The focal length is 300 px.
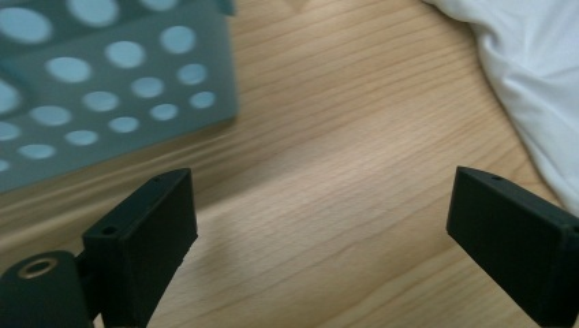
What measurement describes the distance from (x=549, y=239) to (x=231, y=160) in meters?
0.11

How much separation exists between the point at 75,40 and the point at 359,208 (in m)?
0.11

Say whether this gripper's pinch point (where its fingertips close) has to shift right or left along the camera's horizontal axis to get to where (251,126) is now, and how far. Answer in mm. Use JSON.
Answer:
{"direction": "left", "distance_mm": 27}

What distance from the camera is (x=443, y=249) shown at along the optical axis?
0.389 feet

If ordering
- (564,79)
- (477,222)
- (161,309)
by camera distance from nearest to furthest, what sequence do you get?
(477,222), (161,309), (564,79)

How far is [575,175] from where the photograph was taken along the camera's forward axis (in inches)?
5.24

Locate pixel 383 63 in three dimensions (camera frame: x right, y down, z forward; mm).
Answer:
(49, -53, 156)

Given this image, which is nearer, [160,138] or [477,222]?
[477,222]

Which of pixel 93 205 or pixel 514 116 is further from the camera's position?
pixel 514 116

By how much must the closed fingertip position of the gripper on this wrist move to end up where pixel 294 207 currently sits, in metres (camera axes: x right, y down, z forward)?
(-0.008, 0.010, 0.010)

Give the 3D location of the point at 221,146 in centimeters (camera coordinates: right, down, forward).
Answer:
(-3.1, -0.8, 13.4)

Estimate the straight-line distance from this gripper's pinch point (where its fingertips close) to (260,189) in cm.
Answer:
2.6

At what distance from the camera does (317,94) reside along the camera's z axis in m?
0.15

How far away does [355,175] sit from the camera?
13.0 centimetres

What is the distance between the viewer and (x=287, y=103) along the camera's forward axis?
14.3cm

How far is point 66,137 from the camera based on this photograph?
0.335 feet

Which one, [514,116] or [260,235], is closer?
[260,235]

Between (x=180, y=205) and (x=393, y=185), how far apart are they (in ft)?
0.29

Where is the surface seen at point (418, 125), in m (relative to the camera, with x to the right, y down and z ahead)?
(0.061, -0.019, 0.141)

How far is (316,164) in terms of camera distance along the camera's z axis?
0.13 metres

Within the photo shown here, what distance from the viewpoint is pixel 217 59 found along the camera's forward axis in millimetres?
95

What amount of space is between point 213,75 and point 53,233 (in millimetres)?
90

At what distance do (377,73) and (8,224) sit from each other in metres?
0.18

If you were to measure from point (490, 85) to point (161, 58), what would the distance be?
0.16 meters

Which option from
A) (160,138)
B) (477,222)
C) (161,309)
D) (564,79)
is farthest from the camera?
(564,79)

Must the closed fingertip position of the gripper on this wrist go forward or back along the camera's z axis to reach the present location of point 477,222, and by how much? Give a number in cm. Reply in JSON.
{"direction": "back", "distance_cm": 3.1}

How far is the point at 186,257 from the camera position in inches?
4.52
